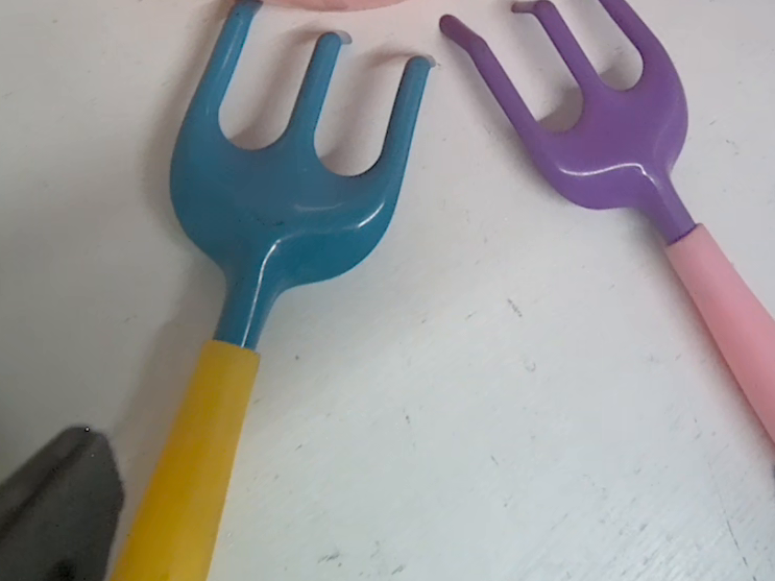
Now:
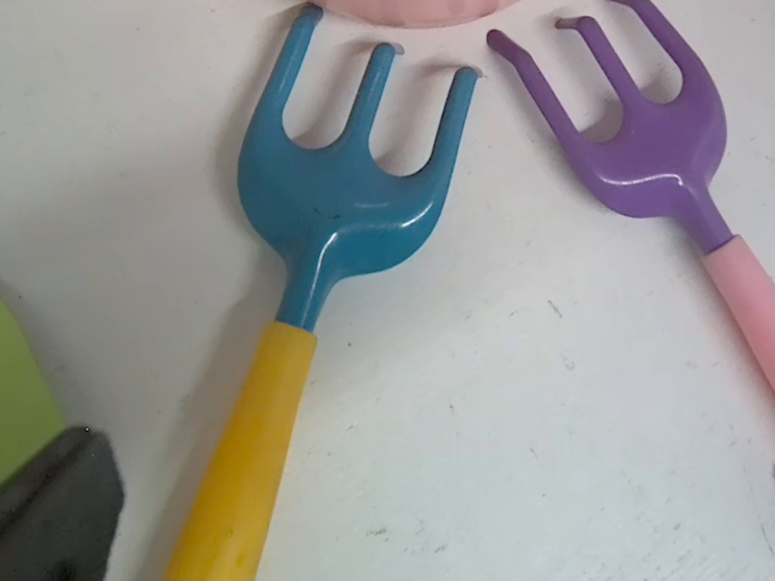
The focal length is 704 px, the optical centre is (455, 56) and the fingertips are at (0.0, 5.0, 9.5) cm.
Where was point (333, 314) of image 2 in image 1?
[278, 328]
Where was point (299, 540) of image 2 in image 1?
[245, 573]
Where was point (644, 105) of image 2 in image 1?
[603, 92]
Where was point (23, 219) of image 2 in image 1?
out of view
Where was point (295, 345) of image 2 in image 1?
[236, 364]
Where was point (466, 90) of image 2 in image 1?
[419, 81]
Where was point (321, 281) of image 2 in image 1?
[264, 292]
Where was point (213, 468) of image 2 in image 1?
[146, 505]
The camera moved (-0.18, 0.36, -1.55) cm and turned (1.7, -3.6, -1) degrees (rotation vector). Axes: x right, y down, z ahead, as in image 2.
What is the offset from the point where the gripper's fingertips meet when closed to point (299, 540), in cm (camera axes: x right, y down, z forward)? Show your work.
In image 1: (245, 573)
Lens distortion: small
With the camera's turn undone = (245, 573) rotated by (-1.7, 3.6, 1) degrees = (279, 593)
Disparity in y = 593 - 540 = 53 px
Pixels from centre = 593 - 56 = 537 px
Depth = (focal length * move down - pixels from centre * move ahead) / disparity = (704 * 0.36 - 537 * (-1.55)) / 53 = (253.44 - (-832.35)) / 53 = 1085.79 / 53 = 20.5 cm
Right of the camera ≈ -4.5 cm
Down from the camera ≈ 13.3 cm
Offset = (right, down, depth) - fingertips = (-4.5, 13.3, 20.5) - (0.0, 5.0, 9.5) = (-4.5, 8.3, 11.0) cm
Between the fingers? no
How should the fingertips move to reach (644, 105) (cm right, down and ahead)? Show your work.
In image 1: (603, 92)
Lens distortion: small
With the camera's turn undone = (603, 92) rotated by (-1.7, 3.6, 1) degrees = (649, 117)
Disparity in y = 117 - 105 = 12 px
Pixels from centre = 117 - 56 = 61 px
Depth = (focal length * move down - pixels from centre * move ahead) / disparity = (704 * 0.36 - 61 * (-1.55)) / 12 = (253.44 - (-94.55)) / 12 = 347.99 / 12 = 29.0 cm
Right of the camera = (x - centre x) * depth / focal length = (644 - 455) * 29.0 / 704 = 7.8 cm
Down from the camera = (y - centre y) * depth / focal length = (105 - 56) * 29.0 / 704 = 2.0 cm
Offset = (right, down, depth) - fingertips = (7.8, 2.0, 29.0) - (0.0, 5.0, 9.5) = (7.8, -3.0, 19.5) cm
Between the fingers? no
